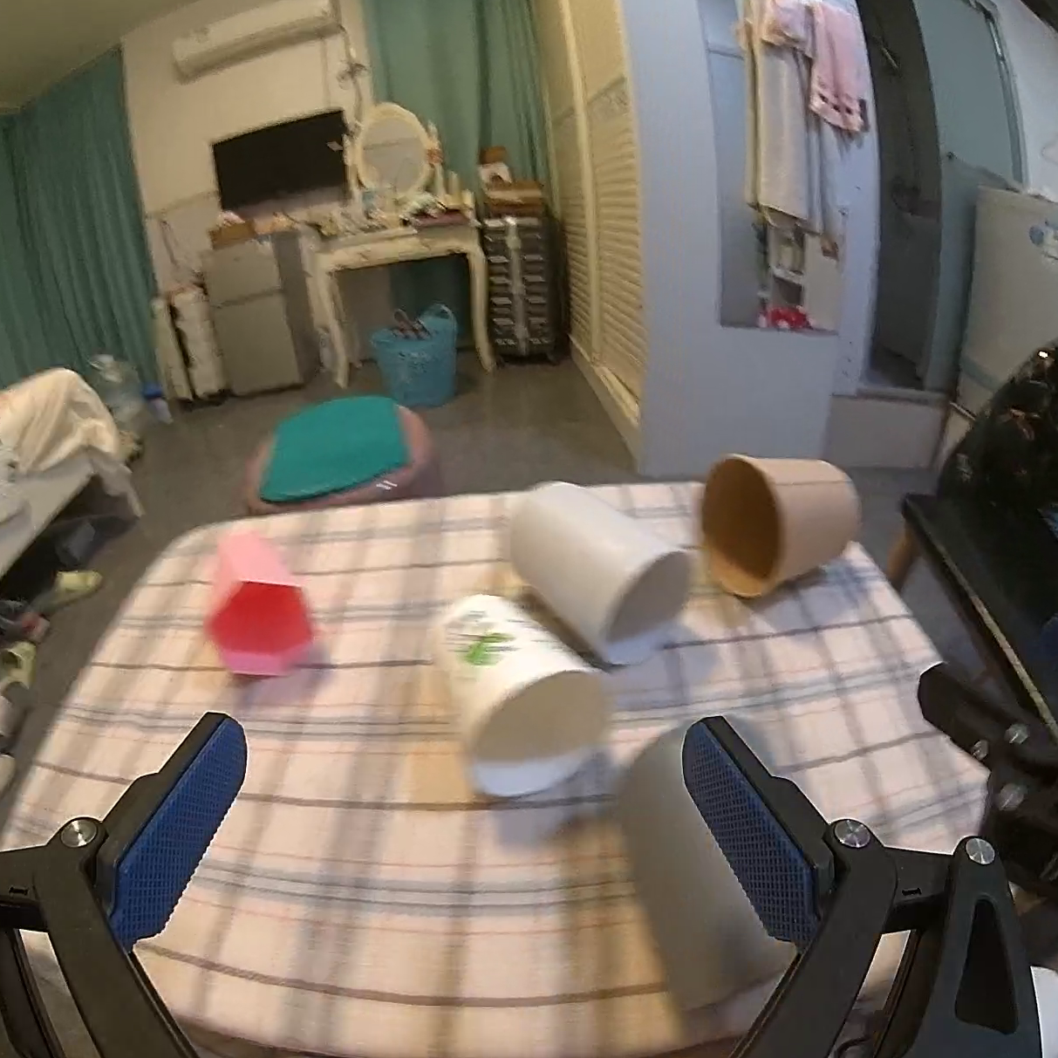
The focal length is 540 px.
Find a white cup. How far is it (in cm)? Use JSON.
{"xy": [528, 704], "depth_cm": 20.4}
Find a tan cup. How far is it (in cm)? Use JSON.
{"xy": [795, 515], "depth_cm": 26.4}
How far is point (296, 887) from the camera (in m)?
0.202
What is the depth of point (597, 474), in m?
1.529
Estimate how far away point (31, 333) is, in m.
2.377
